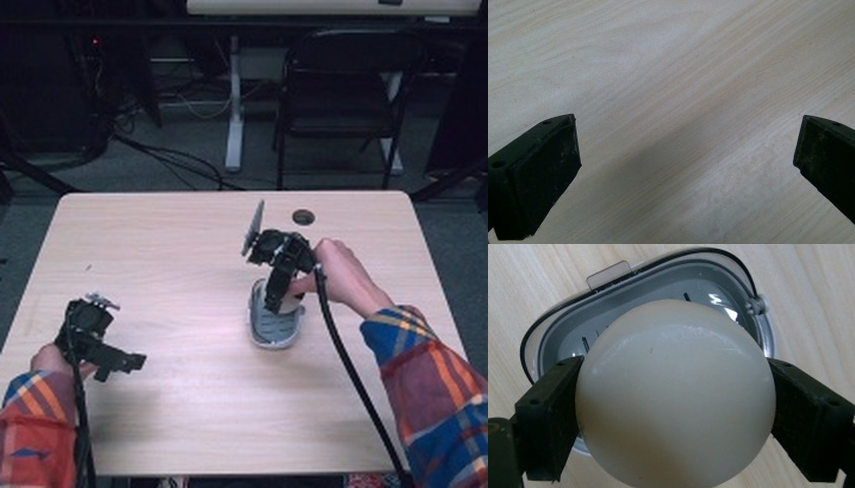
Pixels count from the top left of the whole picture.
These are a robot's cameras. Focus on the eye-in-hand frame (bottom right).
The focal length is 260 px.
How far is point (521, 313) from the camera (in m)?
0.179
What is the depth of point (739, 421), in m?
0.079
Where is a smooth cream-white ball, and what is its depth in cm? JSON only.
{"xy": [674, 393], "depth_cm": 7.5}
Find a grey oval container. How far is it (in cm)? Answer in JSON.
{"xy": [557, 334], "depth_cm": 17.3}
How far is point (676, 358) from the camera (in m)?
0.073
